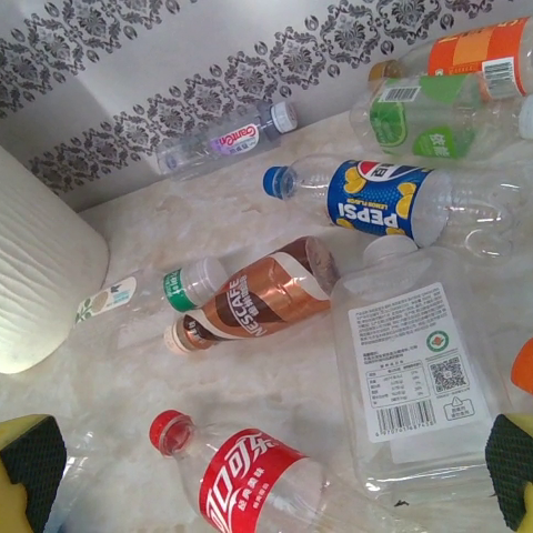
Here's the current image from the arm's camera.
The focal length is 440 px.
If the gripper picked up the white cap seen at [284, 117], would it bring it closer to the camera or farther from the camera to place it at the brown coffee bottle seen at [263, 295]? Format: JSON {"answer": "closer"}
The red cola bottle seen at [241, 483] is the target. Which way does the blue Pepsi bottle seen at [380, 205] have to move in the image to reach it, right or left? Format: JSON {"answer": "left"}
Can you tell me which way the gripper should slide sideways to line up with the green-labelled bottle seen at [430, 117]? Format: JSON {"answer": "right"}
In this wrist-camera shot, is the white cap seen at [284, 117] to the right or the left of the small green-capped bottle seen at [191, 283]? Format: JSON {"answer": "right"}
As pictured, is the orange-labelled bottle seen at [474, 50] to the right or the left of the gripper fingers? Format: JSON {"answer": "right"}
